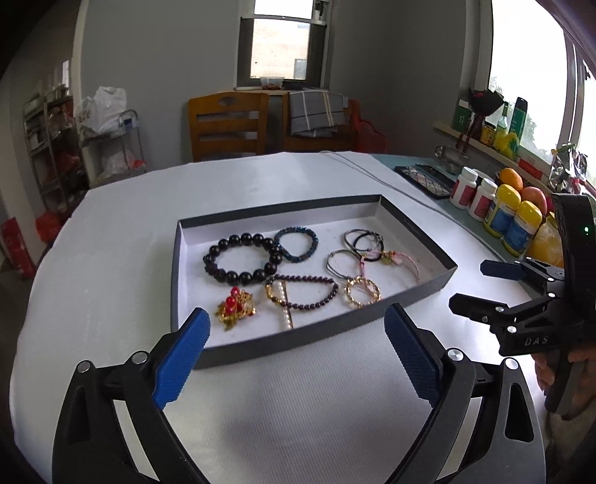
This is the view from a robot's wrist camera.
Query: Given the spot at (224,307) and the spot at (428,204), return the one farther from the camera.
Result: the spot at (428,204)
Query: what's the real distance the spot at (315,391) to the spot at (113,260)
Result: 0.298 metres
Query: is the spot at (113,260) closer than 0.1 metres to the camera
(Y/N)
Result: N
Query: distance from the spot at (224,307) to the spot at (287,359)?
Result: 0.071 metres
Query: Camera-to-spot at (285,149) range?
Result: 1.118 metres
